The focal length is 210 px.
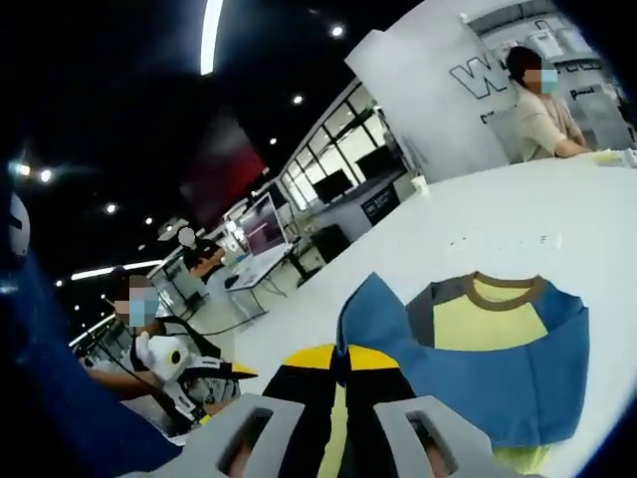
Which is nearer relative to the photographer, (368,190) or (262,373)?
(262,373)

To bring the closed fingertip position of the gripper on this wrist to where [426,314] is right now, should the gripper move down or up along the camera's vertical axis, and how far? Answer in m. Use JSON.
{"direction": "down", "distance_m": 0.054}

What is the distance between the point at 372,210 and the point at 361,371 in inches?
96.84

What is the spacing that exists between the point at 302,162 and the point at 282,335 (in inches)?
222.04

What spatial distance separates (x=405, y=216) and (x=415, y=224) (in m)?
0.14

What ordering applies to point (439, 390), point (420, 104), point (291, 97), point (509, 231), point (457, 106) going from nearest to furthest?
1. point (439, 390)
2. point (509, 231)
3. point (457, 106)
4. point (420, 104)
5. point (291, 97)

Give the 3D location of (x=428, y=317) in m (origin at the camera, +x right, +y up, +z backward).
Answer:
(0.161, -0.112, -0.306)

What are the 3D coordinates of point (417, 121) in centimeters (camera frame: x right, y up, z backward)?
(111.3, 162.1, -216.6)

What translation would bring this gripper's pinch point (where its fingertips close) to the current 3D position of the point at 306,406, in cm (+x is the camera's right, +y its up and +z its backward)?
(-1.9, 0.2, 7.2)

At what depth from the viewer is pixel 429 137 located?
2.19 meters

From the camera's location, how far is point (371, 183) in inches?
114.23

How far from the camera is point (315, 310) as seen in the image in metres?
0.56

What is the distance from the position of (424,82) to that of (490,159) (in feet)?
4.06

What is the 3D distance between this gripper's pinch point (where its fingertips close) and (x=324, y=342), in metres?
0.32

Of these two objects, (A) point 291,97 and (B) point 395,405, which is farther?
(A) point 291,97

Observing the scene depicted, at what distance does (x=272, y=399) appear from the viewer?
0.06m

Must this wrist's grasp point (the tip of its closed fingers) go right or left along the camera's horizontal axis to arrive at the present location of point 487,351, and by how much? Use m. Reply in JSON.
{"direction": "right", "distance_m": 0.183}

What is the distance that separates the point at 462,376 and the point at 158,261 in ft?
21.89

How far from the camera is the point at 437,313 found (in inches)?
11.96

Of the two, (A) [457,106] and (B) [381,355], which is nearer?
(B) [381,355]

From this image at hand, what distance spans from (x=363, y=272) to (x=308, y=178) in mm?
5498

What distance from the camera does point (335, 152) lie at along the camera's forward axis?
14.955 feet

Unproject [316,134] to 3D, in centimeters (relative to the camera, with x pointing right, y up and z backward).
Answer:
(-34.9, 276.9, -457.7)

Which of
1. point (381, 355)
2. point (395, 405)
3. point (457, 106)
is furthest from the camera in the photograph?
point (457, 106)

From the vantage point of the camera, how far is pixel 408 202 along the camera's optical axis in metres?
0.99

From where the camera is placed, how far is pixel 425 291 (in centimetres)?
36.0

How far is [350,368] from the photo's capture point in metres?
0.08
